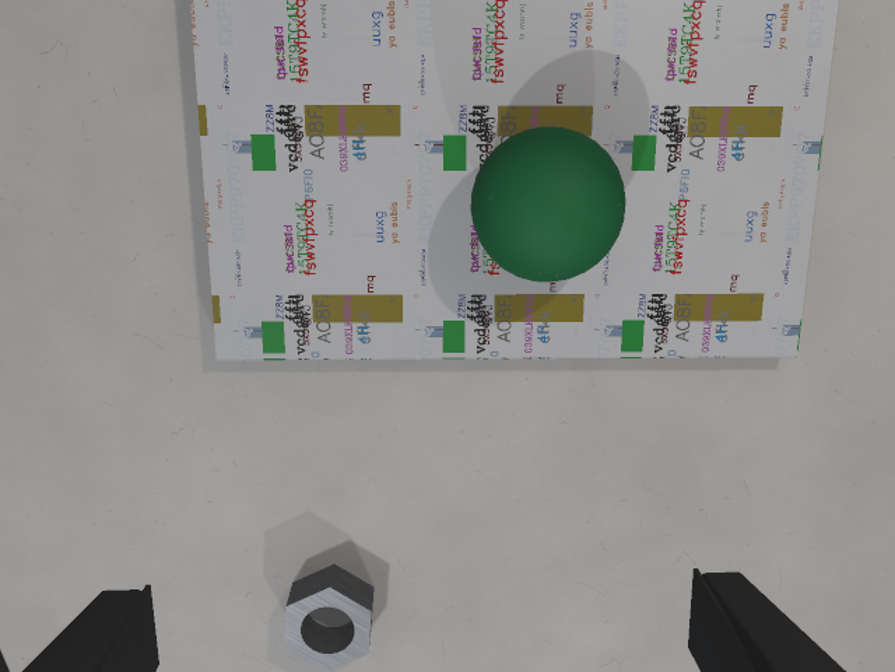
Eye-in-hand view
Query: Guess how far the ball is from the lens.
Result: 283 mm
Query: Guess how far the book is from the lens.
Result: 331 mm
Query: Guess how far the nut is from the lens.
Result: 396 mm
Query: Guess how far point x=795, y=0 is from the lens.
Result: 322 mm
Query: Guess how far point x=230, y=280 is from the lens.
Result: 344 mm
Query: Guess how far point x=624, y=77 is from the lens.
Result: 327 mm
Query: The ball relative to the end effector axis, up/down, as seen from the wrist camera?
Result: up: 40 mm
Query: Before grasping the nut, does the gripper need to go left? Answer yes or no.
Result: yes
